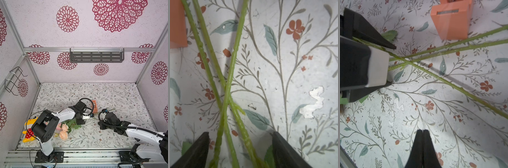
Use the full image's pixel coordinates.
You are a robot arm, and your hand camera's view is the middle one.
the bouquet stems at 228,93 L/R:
Left
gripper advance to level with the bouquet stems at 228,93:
2 centimetres
